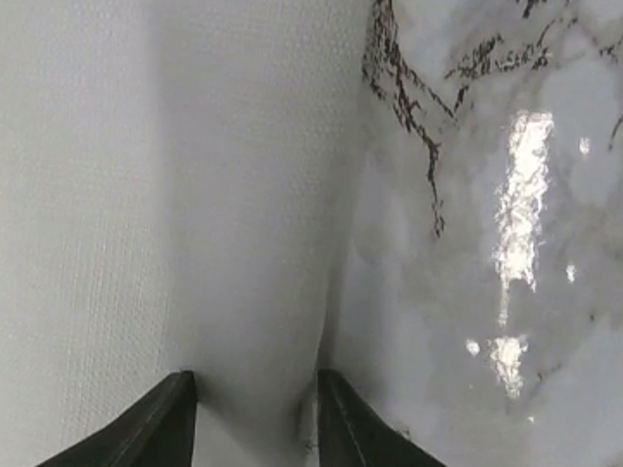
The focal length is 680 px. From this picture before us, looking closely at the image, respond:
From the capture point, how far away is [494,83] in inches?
5.13

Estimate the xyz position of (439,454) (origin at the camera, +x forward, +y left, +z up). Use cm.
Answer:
(15.3, -2.9, -5.1)

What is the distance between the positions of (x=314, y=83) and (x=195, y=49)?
0.024m

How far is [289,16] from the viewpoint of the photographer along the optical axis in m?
0.127

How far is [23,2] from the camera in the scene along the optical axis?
132 mm

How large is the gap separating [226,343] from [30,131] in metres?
0.060

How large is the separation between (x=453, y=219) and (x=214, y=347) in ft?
0.188

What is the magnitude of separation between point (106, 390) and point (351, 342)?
0.192 feet

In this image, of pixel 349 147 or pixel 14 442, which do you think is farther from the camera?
pixel 14 442

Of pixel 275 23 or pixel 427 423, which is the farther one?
pixel 427 423

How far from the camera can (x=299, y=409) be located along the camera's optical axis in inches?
5.97

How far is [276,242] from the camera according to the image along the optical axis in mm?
139

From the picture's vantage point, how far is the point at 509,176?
135mm

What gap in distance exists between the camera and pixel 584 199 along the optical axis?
0.442 feet

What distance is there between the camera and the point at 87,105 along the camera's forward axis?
13.6 centimetres

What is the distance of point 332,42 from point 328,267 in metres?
0.044

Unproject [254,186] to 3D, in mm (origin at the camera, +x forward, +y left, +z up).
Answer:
(136, 12, 9)

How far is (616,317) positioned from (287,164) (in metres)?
0.075

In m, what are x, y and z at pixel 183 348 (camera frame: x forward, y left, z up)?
(0.148, 0.028, -0.026)

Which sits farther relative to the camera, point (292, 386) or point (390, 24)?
point (292, 386)

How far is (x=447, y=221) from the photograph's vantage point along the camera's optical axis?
138 mm
